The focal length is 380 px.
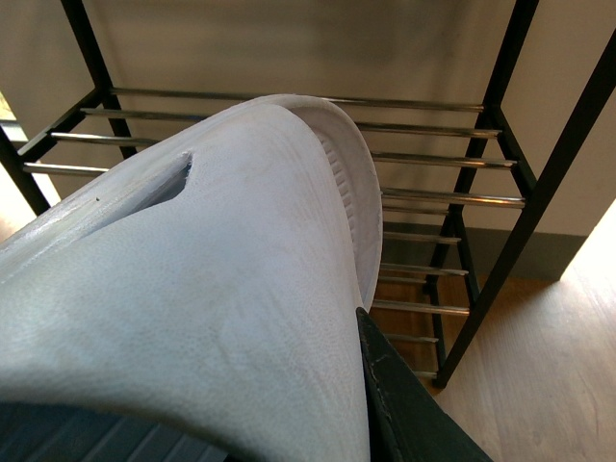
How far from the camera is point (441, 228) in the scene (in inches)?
25.04

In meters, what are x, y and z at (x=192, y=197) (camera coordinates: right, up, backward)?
(-0.020, 0.007, -0.066)

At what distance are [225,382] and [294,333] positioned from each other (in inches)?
0.52

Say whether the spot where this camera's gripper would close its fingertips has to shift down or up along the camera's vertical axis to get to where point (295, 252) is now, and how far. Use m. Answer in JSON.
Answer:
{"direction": "up", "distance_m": 0.019}

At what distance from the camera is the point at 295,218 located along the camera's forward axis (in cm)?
7.3

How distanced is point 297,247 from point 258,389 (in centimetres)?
2.5

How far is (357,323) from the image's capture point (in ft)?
0.253

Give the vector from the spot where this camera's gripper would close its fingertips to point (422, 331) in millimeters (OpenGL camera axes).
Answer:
(185, -140, -547)

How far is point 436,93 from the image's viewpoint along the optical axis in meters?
0.510

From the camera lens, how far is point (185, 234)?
0.201ft

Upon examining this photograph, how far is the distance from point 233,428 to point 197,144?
5.3 cm

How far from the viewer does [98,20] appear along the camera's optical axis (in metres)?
0.490

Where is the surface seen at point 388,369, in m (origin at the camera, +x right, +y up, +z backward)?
(0.015, -0.025, -0.071)

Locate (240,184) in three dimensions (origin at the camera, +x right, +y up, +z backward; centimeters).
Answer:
(-1.2, 0.9, -7.1)

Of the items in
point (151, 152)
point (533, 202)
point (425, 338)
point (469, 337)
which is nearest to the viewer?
point (151, 152)

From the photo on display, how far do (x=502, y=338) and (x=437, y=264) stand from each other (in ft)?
0.575

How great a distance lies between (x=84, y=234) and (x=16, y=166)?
1.508 ft

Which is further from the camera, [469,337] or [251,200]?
[469,337]

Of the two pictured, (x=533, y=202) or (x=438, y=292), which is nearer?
(x=533, y=202)

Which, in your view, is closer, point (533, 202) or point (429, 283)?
point (533, 202)

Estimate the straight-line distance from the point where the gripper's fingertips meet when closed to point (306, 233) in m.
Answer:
0.037

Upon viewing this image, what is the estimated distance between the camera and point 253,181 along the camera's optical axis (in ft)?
0.237

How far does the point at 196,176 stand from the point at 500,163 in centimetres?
42.3

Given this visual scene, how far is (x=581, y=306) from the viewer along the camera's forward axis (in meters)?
0.723

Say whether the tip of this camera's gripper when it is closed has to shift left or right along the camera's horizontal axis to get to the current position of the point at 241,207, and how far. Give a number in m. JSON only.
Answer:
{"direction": "left", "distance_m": 0.020}

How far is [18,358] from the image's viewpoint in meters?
0.053

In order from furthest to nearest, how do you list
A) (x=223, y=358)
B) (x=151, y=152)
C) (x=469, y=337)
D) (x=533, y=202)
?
(x=469, y=337) > (x=533, y=202) > (x=151, y=152) > (x=223, y=358)
